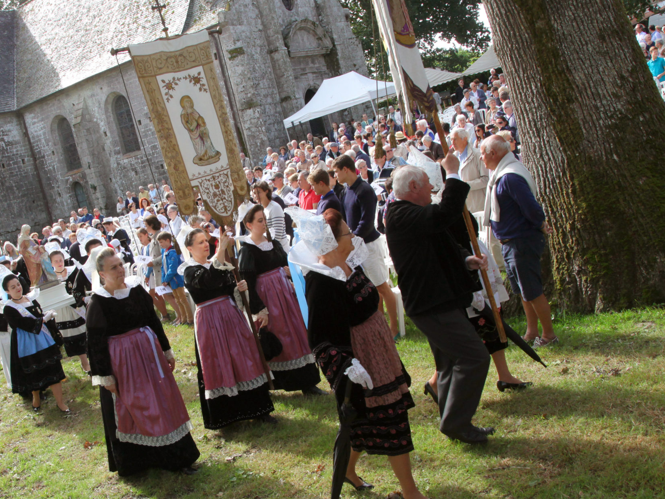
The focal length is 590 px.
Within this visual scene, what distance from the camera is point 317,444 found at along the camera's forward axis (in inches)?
180

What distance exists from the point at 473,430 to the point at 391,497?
0.72 m

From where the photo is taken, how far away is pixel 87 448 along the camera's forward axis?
18.4 ft

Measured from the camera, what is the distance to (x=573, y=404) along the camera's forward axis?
4093 mm

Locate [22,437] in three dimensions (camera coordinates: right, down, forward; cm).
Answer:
(-342, 207, 634)

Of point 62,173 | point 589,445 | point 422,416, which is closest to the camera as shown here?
point 589,445

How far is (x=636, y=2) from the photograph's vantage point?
24755mm

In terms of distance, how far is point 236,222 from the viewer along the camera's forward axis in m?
5.91

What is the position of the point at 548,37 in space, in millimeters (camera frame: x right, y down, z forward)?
(1916, -1882, 5287)

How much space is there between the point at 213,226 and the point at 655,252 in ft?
20.6

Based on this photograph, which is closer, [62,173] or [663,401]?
[663,401]

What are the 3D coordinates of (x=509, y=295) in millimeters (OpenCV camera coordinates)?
(1864, 483, 6238)

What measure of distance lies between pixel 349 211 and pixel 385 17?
2432mm

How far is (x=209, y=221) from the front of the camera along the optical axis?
31.4 ft

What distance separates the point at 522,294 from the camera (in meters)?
5.03

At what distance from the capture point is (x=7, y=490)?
5002 millimetres

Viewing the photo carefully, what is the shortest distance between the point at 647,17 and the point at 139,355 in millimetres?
26129

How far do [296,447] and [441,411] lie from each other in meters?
1.29

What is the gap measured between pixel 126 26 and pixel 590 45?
75.4 ft

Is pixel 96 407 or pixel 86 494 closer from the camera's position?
pixel 86 494

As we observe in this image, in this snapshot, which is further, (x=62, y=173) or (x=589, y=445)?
(x=62, y=173)

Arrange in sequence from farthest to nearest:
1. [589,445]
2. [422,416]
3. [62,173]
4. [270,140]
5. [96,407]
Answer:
[62,173] > [270,140] > [96,407] > [422,416] > [589,445]

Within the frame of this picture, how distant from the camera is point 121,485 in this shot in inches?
183
